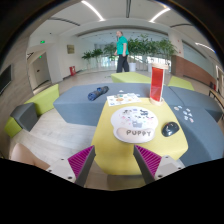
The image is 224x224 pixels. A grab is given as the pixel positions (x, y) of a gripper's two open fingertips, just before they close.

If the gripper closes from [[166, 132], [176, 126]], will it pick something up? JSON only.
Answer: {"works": false, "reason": "finger_hits_object"}

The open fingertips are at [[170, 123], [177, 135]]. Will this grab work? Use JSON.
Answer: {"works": true}

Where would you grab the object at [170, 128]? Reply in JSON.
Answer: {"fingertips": [[161, 126], [178, 133]]}

